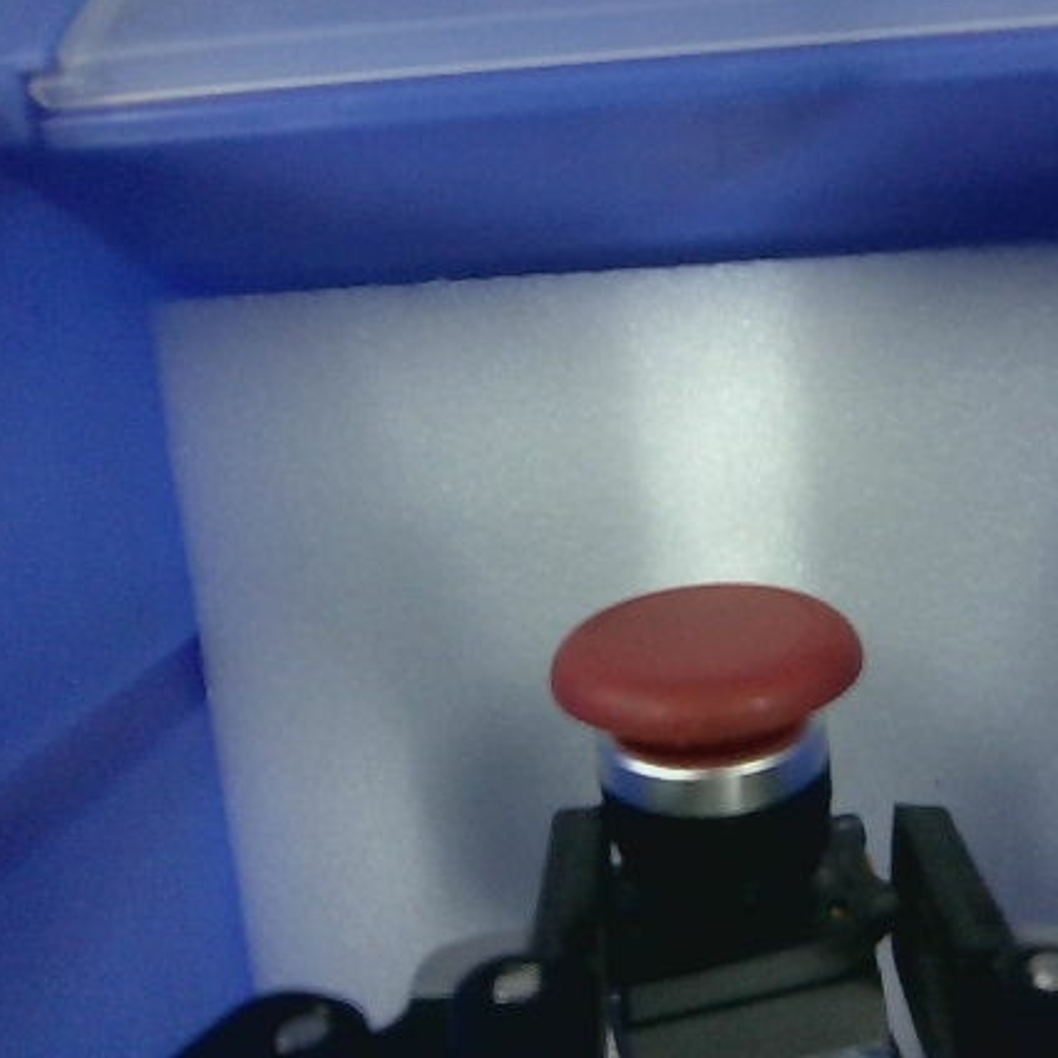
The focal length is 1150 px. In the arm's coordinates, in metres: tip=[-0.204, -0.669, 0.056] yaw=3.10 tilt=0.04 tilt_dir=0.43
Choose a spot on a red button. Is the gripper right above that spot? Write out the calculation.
Red button: pixel (704, 659)
Going straight down, the gripper lands at: (751, 881)
Error right in the picture ≈ -0.005 m
Error up in the picture ≈ 0.034 m
Picture right, in the arm's axes = (cos(yaw), sin(yaw)) = (cos(3.10), sin(3.10)) = (-0.999, 0.042)
Picture up, in the arm's axes = (-sin(yaw), cos(yaw)) = (-0.042, -0.999)
Move = error right · picture right + error up · picture up = -0.005 · (-0.999, 0.042) + 0.034 · (-0.042, -0.999) = (0.004, -0.034) m
Target = tip + move = (-0.204, -0.669) + (0.004, -0.034) = (-0.200, -0.703) m
Length of the move = √(0.004² + (-0.034)²) = 0.034 m
Lined up (within 0.02 m)? 0.034 ≥ 0.02, so no
